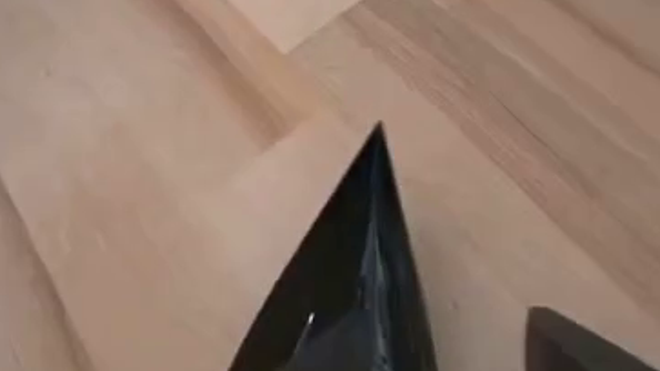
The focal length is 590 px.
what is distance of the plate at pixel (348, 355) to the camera 8.2 cm
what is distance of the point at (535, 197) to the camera 14.6 cm
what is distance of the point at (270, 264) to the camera 15.8 cm
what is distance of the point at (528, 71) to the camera 16.5 cm
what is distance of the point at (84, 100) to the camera 20.9 cm
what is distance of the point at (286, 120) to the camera 18.1 cm
